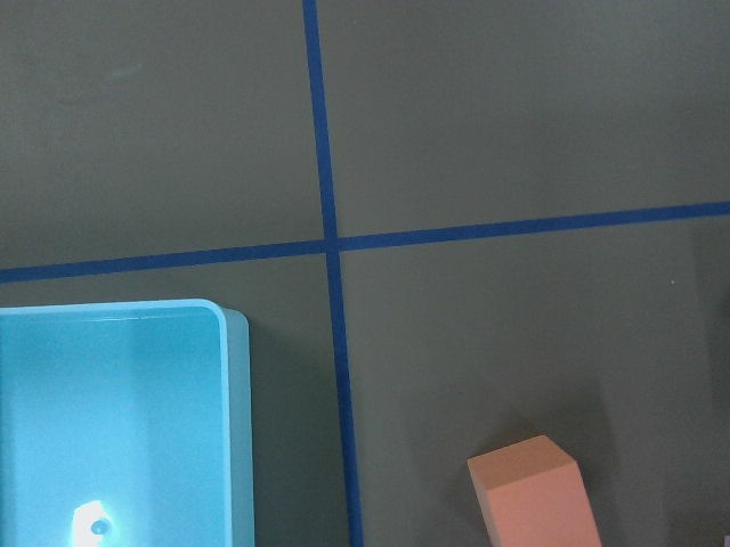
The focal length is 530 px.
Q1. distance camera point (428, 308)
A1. About 39.2 cm from the camera.

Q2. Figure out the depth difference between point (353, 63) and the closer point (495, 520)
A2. 7.3 cm farther.

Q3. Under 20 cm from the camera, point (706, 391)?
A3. No

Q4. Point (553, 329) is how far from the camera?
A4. I'd estimate 39.4 cm.

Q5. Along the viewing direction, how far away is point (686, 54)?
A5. Approximately 40.6 cm.

